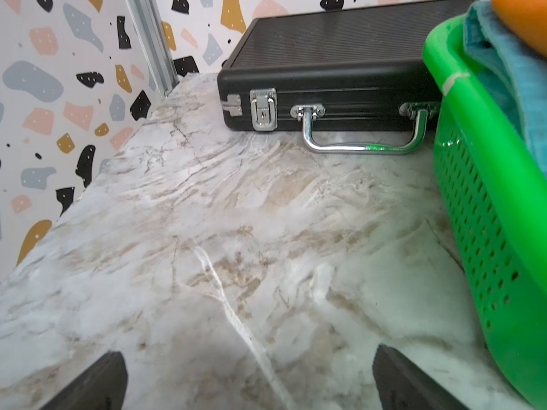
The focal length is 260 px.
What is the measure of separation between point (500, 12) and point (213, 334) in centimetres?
24.9

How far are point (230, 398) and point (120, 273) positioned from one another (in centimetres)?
12.5

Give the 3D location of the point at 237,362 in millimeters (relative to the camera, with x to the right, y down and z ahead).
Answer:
(-22, 88, 151)

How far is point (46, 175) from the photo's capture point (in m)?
0.289

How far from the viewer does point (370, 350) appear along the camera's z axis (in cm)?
15.2

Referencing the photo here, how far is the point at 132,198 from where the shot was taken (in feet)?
0.845

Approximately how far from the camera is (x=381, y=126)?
284 millimetres

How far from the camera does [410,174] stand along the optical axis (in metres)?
0.245

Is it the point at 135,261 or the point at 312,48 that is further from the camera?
the point at 312,48

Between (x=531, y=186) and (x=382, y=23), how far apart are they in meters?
0.304

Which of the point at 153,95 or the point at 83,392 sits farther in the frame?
the point at 153,95

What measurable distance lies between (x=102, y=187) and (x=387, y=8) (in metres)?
0.429

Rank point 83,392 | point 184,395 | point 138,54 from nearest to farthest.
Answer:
point 83,392, point 184,395, point 138,54

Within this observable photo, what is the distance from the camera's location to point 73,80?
323 millimetres

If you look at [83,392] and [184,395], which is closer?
[83,392]

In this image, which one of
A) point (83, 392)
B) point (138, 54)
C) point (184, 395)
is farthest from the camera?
point (138, 54)

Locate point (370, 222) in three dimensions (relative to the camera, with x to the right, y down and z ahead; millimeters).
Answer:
(76, 14, 214)

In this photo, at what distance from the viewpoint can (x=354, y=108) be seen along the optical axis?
0.275 m

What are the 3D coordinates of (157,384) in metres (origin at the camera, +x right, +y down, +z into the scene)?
(-0.068, 0.099, 0.144)

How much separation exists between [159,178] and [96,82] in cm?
20.5

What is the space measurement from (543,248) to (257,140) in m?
0.255

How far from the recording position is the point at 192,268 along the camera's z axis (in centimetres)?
19.7

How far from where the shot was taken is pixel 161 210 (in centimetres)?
24.2
